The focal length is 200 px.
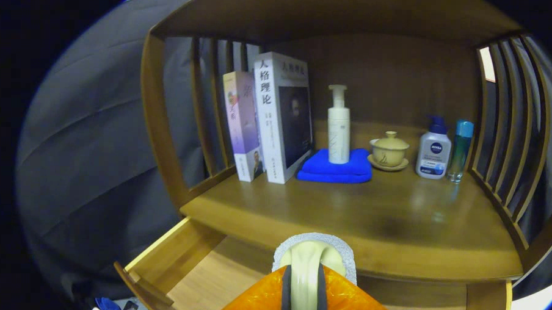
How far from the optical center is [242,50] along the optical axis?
42.0cm

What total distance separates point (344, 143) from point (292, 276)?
319 millimetres

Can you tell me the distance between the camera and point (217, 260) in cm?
31.1

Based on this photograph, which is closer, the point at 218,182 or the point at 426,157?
the point at 426,157

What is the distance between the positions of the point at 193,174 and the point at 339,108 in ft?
2.395

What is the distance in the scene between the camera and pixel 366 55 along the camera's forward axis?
1.246ft

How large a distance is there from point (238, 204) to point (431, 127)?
37.6 cm

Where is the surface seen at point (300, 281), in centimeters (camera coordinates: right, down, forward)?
(1.2, 8.9, 10.0)

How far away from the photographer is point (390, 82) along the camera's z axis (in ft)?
1.219

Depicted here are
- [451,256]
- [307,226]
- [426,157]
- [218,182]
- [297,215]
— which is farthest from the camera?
[218,182]

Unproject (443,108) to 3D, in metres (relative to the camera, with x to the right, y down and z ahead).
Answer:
(0.355, -0.143, 0.318)

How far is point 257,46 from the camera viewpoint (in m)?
0.470

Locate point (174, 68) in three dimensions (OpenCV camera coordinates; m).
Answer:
(-0.494, -0.492, 0.779)

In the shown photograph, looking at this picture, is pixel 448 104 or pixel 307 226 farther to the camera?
pixel 448 104

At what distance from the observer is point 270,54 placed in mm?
294

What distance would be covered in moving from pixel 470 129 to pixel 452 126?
0.316 ft

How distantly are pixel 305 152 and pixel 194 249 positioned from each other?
32.0 centimetres

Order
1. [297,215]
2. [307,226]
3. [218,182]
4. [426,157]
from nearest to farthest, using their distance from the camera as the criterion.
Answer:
[307,226] → [297,215] → [426,157] → [218,182]

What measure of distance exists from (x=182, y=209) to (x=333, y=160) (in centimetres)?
30.8

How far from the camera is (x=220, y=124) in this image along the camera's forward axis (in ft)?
1.327

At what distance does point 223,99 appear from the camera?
0.400 meters

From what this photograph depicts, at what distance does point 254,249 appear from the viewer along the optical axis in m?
0.333

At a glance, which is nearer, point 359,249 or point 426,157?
point 359,249
